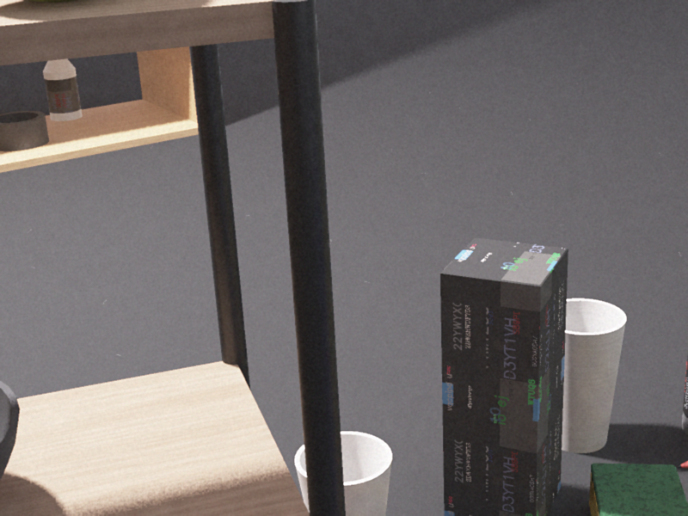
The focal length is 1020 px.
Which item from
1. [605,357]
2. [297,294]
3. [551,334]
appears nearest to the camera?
[297,294]

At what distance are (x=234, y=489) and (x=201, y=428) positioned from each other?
5.5 centimetres

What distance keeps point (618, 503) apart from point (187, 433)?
0.361m

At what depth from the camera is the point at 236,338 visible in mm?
531

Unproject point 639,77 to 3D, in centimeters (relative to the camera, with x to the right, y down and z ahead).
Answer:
(61.4, -37.4, 212.5)

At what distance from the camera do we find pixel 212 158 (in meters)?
0.495

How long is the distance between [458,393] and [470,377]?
0.056 feet

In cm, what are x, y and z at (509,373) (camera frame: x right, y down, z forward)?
(11.2, 7.8, 69.0)

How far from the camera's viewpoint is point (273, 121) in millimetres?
1929

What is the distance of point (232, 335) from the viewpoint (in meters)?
0.530

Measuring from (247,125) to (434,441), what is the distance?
1.152 m

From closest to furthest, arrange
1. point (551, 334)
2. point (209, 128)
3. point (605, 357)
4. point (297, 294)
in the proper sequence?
point (297, 294) → point (209, 128) → point (551, 334) → point (605, 357)

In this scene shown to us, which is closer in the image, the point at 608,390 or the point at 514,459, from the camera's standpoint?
the point at 514,459

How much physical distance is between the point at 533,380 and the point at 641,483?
0.123m

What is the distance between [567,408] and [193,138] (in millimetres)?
1165

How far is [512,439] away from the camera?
0.708 metres

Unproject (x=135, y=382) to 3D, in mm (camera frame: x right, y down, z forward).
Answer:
(-107, 64, 523)

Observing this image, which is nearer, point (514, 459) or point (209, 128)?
point (209, 128)

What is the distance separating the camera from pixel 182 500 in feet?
1.393

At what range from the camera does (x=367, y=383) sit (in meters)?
0.960

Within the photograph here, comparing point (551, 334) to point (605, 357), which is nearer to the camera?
point (551, 334)

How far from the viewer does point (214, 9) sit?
11.97 inches

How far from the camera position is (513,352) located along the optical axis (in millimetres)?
683
